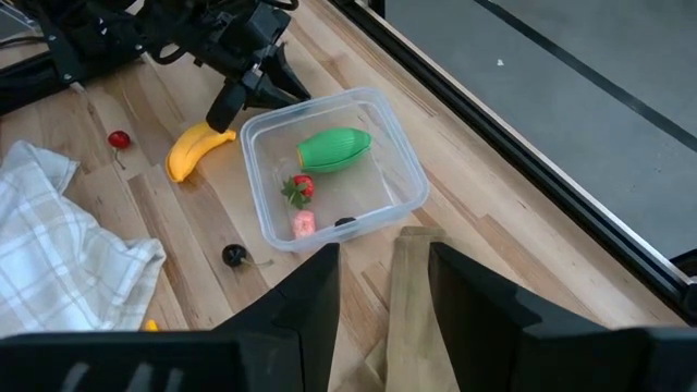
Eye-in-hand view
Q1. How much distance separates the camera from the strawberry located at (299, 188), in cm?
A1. In camera coordinates, the strawberry located at (299, 188) has a depth of 39.5 cm.

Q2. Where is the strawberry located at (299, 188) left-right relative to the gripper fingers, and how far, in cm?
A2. To be in line with the strawberry located at (299, 188), the fingertips should slide 7.3 cm left.

